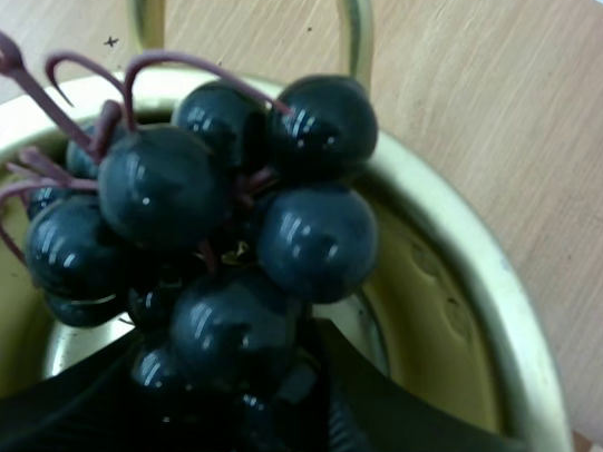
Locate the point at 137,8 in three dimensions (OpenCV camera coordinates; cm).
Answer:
(-3.5, -4.6, 8.9)

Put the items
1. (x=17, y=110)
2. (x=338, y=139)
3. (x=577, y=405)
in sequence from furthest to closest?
(x=577, y=405) → (x=17, y=110) → (x=338, y=139)

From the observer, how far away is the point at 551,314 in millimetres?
157

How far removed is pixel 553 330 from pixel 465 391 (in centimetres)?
7.5

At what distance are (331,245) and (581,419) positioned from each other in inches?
5.46

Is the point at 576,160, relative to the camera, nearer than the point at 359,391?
No

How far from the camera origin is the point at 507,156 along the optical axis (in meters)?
0.164

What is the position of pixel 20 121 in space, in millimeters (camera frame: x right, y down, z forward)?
(-63, -23, 94)

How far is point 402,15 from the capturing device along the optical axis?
0.170m

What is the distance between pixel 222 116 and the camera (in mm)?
77

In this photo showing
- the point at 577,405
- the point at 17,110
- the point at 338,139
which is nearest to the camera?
the point at 338,139

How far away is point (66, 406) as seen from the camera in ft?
0.222

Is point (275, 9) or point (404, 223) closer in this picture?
point (404, 223)

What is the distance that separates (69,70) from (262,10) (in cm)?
8.1

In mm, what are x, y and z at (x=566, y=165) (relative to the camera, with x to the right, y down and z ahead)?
(100, -23, 163)

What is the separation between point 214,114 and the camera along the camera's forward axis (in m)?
0.077

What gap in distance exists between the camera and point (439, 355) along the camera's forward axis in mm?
112

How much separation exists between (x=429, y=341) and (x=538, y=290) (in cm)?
6.8

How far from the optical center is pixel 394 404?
70 mm

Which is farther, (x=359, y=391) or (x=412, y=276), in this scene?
(x=412, y=276)

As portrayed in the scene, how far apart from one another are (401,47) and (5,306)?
0.165m

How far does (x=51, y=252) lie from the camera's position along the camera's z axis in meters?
0.072

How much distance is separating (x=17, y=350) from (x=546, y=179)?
0.194 metres
